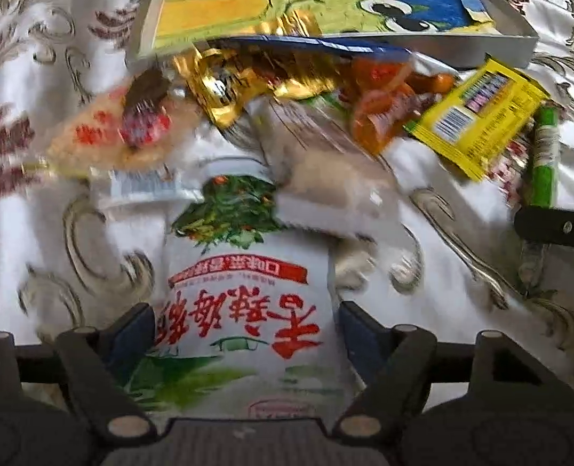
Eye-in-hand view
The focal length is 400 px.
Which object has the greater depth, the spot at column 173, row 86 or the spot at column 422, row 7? The spot at column 422, row 7
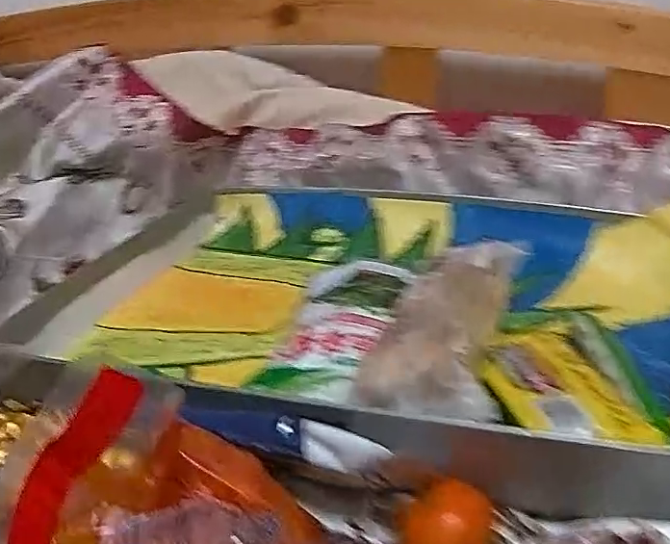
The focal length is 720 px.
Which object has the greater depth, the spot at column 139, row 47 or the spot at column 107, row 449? The spot at column 139, row 47
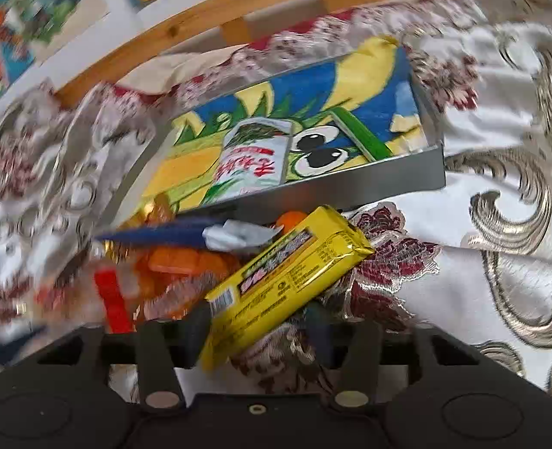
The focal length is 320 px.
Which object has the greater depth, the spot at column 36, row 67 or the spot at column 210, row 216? The spot at column 36, row 67
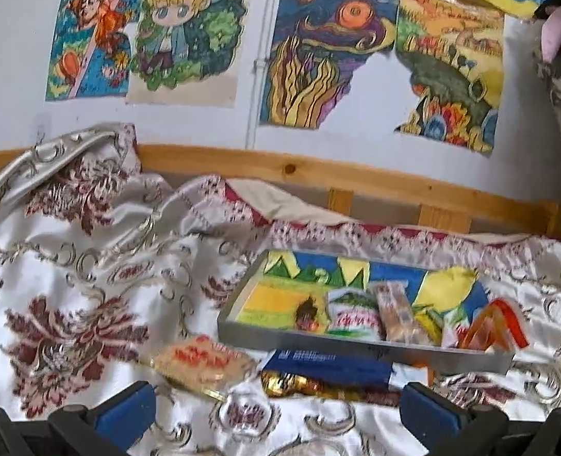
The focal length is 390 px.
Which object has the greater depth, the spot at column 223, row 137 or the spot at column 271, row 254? The spot at column 223, row 137
